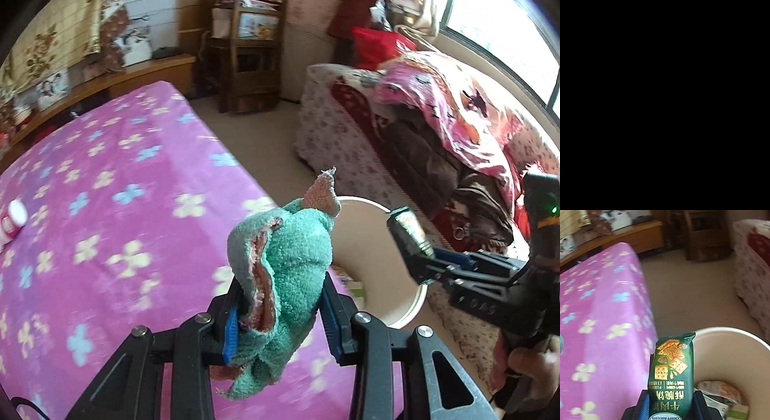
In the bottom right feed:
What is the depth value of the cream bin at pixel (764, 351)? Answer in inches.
It's about 10.9 in away.
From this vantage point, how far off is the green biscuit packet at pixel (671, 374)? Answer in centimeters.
Around 11.0 cm.
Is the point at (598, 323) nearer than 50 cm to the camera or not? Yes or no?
yes
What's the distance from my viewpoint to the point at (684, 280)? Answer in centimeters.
Maybe 116.3 cm.
